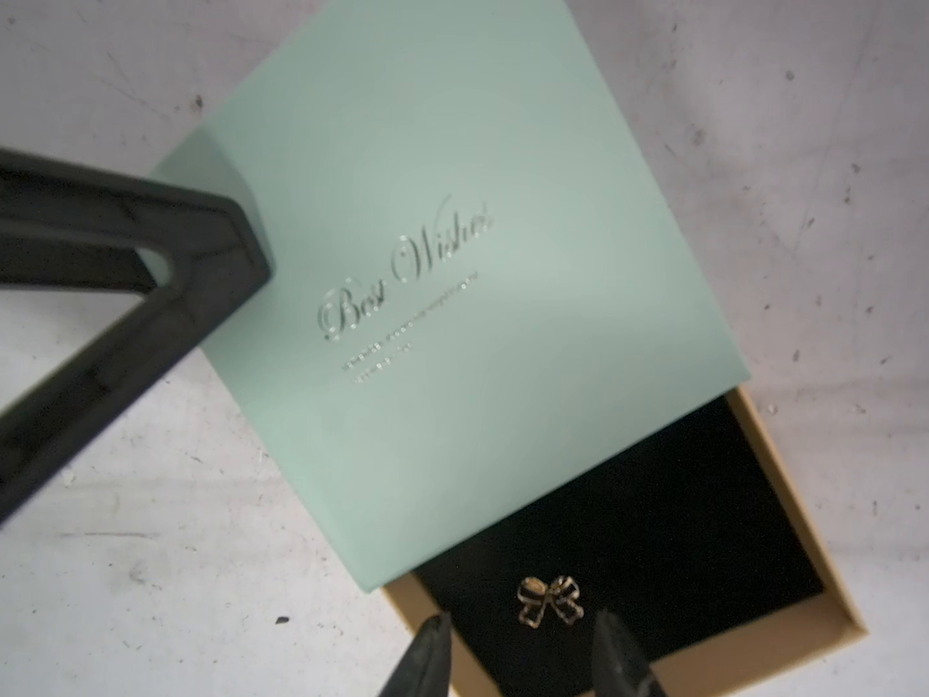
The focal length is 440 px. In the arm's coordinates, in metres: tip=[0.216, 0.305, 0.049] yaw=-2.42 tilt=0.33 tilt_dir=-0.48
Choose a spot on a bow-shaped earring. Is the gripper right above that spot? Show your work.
Bow-shaped earring: at (537, 594)
Spot straight below the gripper: (543, 558)
Gap right in the picture ≈ -0.001 m
Gap up in the picture ≈ -0.011 m
Picture right, in the arm's axes = (cos(yaw), sin(yaw)) = (cos(-2.42), sin(-2.42)) = (-0.751, -0.661)
Picture up, in the arm's axes = (-sin(yaw), cos(yaw)) = (0.661, -0.751)
Move = gap right * picture right + gap up * picture up = -0.001 * (-0.751, -0.661) + (-0.011) * (0.661, -0.751) = (-0.007, 0.009) m
New position = tip + move = (0.216, 0.305) + (-0.007, 0.009) = (0.209, 0.314) m
Length of the move = sqrt((-0.007)^2 + 0.009^2) = 0.011 m
Lined up (within 0.02 m)? 0.011 < 0.02, so yes
